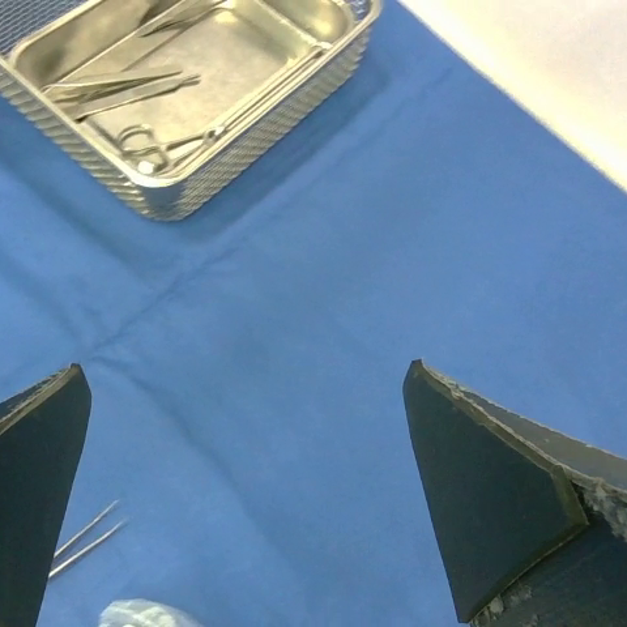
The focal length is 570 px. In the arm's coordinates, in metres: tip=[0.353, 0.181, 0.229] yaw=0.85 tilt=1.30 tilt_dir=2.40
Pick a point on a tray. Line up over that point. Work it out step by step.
Tray: at (271, 51)
Spot straight below the gripper: (214, 483)
Error right in the image ≈ 0.038 m
Error up in the image ≈ 0.357 m
Image right, in the arm's axes = (cos(yaw), sin(yaw)) = (cos(0.85), sin(0.85)) = (0.660, 0.751)
Image up, in the arm's axes = (-sin(yaw), cos(yaw)) = (-0.751, 0.660)
Move = error right × image right + error up × image up = 0.038 × (0.660, 0.751) + 0.357 × (-0.751, 0.660) = (-0.243, 0.264) m
Target = tip + move = (0.353, 0.181) + (-0.243, 0.264) = (0.110, 0.445) m
Distance to move = √((-0.243)² + 0.264²) = 0.359 m
Lined up before moving (within 0.02 m)? 0.359 ≥ 0.02, so no
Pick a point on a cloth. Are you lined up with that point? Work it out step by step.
Cloth: at (421, 235)
Spot straight below the gripper: (214, 483)
Error right in the image ≈ 0.151 m
Error up in the image ≈ 0.182 m
Image right, in the arm's axes = (cos(yaw), sin(yaw)) = (cos(0.85), sin(0.85)) = (0.660, 0.751)
Image up, in the arm's axes = (-sin(yaw), cos(yaw)) = (-0.751, 0.660)
Move = error right × image right + error up × image up = 0.151 × (0.660, 0.751) + 0.182 × (-0.751, 0.660) = (-0.037, 0.234) m
Target = tip + move = (0.353, 0.181) + (-0.037, 0.234) = (0.316, 0.415) m
Distance to move = √((-0.037)² + 0.234²) = 0.237 m
Lined up (within 0.02 m)? 0.237 ≥ 0.02, so no
